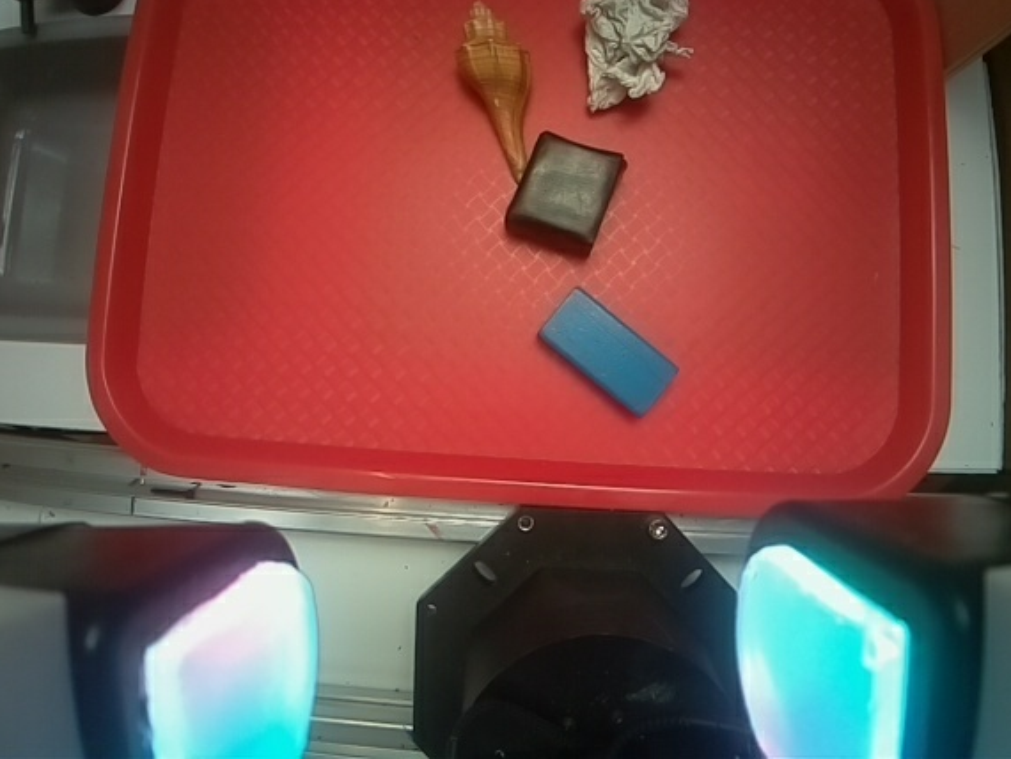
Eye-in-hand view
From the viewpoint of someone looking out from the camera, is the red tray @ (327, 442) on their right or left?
Left
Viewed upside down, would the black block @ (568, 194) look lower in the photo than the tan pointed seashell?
No
